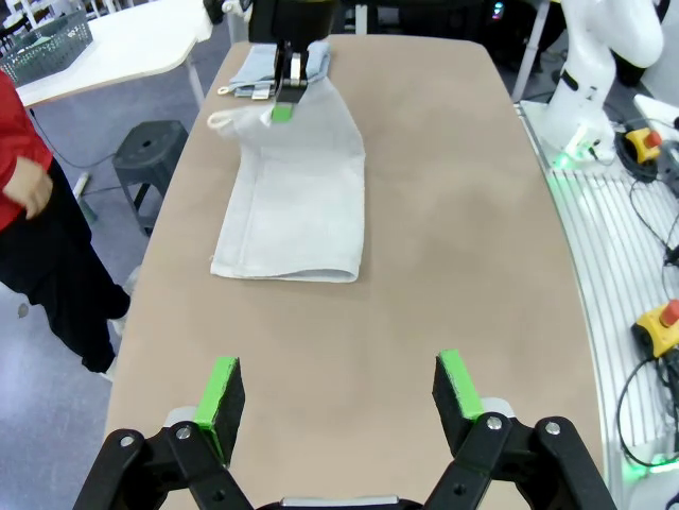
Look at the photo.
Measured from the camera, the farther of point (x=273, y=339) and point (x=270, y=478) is point (x=273, y=339).
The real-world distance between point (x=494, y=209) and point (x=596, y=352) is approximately 315 millimeters.
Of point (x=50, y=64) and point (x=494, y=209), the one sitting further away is point (x=50, y=64).
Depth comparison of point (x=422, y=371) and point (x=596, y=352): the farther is point (x=596, y=352).
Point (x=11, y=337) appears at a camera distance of 1332 millimeters.
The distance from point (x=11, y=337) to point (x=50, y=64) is 1281 millimeters.
